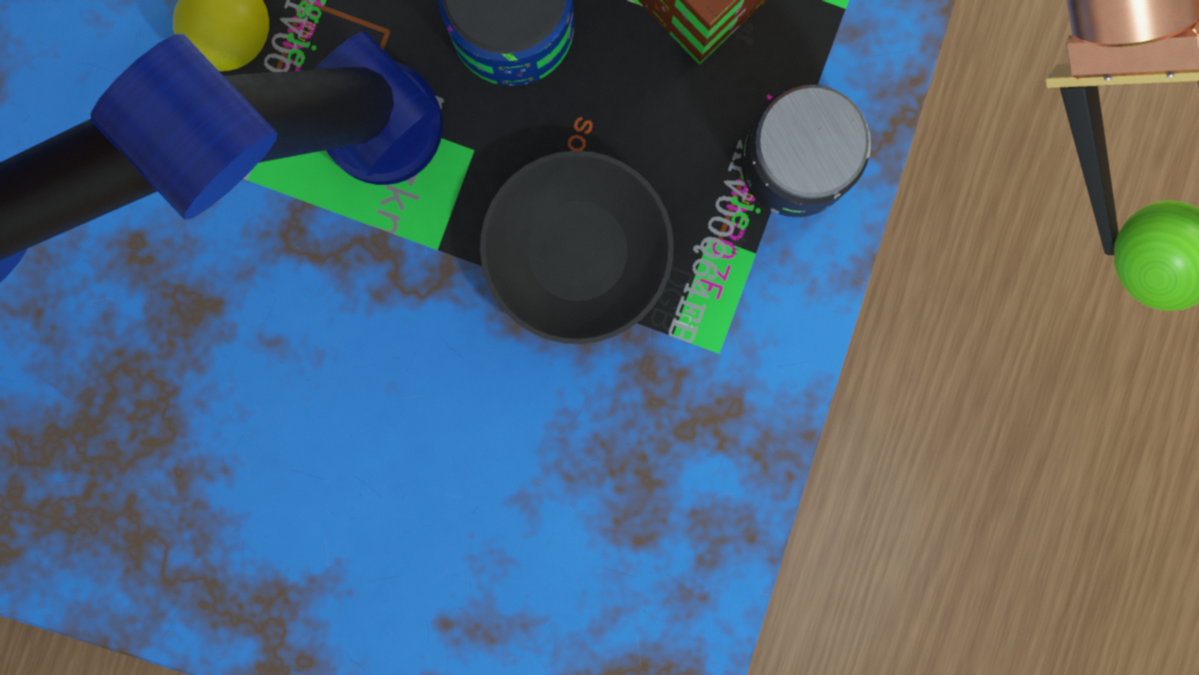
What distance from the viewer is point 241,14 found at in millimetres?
1518

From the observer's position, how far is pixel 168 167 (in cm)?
110.9

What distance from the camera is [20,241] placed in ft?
3.952

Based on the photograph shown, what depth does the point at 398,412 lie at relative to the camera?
1564 millimetres

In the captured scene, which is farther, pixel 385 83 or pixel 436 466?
pixel 436 466

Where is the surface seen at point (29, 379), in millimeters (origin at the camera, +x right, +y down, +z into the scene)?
(-345, 25, 1565)

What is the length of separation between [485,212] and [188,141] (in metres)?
0.474

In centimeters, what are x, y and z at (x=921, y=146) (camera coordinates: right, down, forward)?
(28.8, -17.2, 231.8)

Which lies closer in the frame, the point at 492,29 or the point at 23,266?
the point at 492,29

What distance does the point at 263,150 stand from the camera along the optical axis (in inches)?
44.89

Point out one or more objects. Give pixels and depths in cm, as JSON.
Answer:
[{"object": "jar", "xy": [805, 150], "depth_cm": 144.1}, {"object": "bowl", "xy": [576, 247], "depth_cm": 156.2}]

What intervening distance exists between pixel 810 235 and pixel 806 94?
0.476ft

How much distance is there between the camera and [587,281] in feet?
5.124

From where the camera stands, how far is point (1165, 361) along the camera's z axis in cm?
231.3

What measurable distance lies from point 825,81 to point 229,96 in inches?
21.33

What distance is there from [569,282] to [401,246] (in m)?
0.105

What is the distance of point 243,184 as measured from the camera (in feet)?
5.144
